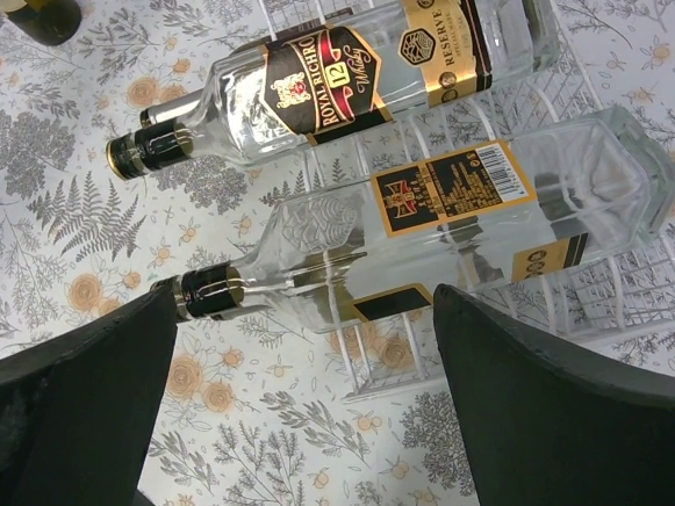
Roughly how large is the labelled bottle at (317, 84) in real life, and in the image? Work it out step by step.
Actual size ≈ 27.7 cm
Edges: (107, 151), (551, 10)
Size in pixels = √((551 - 107)² + (151 - 10)²) = 466 px
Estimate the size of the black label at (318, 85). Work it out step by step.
Actual size ≈ 6.7 cm
Edges: (265, 102), (378, 67)
Size in pixels = √((378 - 265)² + (102 - 67)²) = 118 px
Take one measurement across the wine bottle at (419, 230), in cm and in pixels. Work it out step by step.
Actual size ≈ 6.6 cm
Edges: (402, 166), (435, 287)
Size in pixels = √((435 - 402)² + (287 - 166)²) = 125 px
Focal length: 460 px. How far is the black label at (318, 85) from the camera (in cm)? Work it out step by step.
Distance = focal length · actual size / size in pixels = 460 · 6.7 / 118 = 26.1 cm
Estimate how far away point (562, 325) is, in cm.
38.3
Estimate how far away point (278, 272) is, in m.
0.242
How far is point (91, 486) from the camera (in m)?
0.091
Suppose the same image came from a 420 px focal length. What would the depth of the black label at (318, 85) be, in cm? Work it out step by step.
Distance = focal length · actual size / size in pixels = 420 · 6.7 / 118 = 23.8 cm
